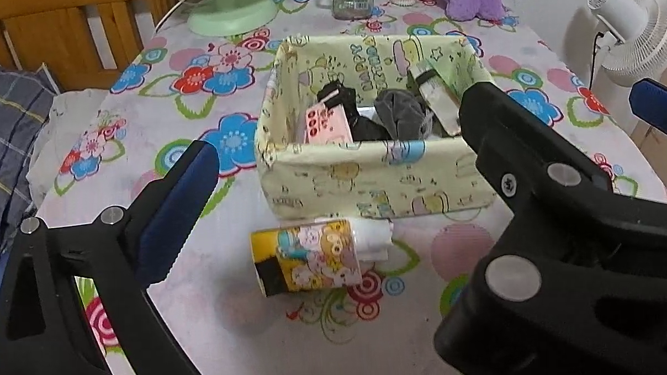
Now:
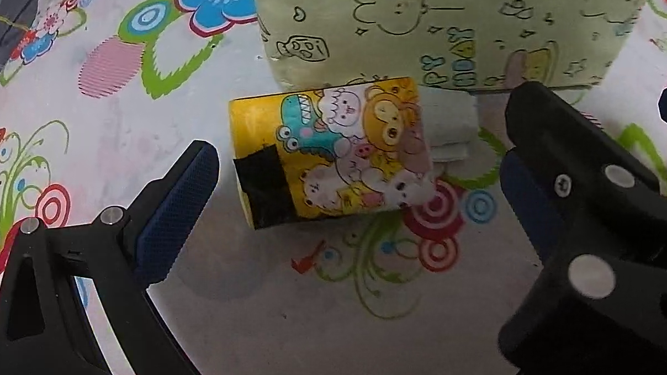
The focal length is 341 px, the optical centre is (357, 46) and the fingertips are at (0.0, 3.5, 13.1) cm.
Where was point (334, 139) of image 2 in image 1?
[306, 252]
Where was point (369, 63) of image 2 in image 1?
[326, 208]
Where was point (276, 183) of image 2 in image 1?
[277, 274]
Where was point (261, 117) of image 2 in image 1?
[267, 242]
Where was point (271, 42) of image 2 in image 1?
[269, 198]
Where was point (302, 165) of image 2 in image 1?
[290, 265]
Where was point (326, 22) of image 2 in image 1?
[299, 192]
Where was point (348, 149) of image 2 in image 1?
[313, 257]
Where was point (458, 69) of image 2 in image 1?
[380, 208]
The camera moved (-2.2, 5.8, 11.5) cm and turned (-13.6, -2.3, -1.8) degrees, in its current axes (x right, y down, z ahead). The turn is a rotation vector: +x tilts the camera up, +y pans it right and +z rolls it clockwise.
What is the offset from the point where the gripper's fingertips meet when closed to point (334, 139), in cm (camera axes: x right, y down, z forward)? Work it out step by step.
In image 1: (306, 252)
Lens distortion: too large to triangulate
Depth: about 12.2 cm
Right of the camera = (x - centre x) * depth / focal length = (334 - 357) * 12.2 / 341 = -0.8 cm
Down from the camera = (y - centre y) * depth / focal length = (139 - 46) * 12.2 / 341 = 3.3 cm
From the fingertips = (right, down, depth) - fingertips = (-0.8, 3.3, 12.2) - (0.0, 3.5, 13.1) = (-0.8, -0.2, -0.9) cm
Would the fingertips close on that exact spot? yes
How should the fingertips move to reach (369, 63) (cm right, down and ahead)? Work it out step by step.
In image 1: (326, 208)
Lens distortion: too large to triangulate
Depth: about 15.5 cm
Right of the camera = (x - centre x) * depth / focal length = (369 - 357) * 15.5 / 341 = 0.5 cm
Down from the camera = (y - centre y) * depth / focal length = (63 - 46) * 15.5 / 341 = 0.8 cm
From the fingertips = (right, down, depth) - fingertips = (0.5, 0.8, 15.5) - (0.0, 3.5, 13.1) = (0.5, -2.7, 2.4) cm
Would the fingertips close on that exact spot? no
